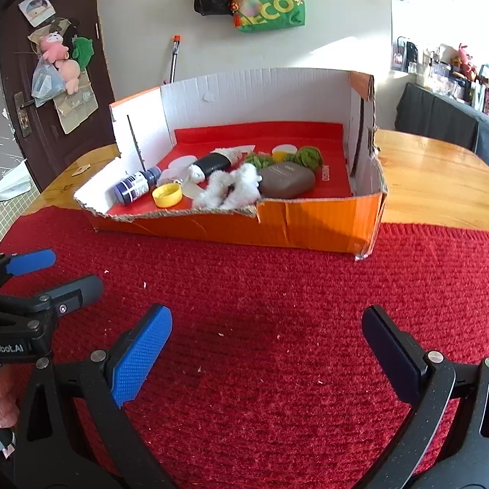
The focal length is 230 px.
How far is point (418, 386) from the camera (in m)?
0.05
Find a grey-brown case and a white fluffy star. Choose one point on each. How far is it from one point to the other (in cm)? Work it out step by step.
Grey-brown case: at (286, 179), depth ≈ 19.4 cm
White fluffy star: at (233, 188), depth ≈ 20.1 cm
Offset across the image ≈ 4.6 cm
Depth offset = 20.1 - 19.4 = 0.7 cm
Distance = √(offset across the image² + depth offset²) = √(4.6² + 0.7²) = 4.7 cm
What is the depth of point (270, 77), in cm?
25.4
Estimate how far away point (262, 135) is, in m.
0.31
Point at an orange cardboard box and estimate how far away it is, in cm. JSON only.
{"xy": [305, 226], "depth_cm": 13.7}
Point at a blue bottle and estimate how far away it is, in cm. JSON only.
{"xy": [135, 185], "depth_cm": 22.0}
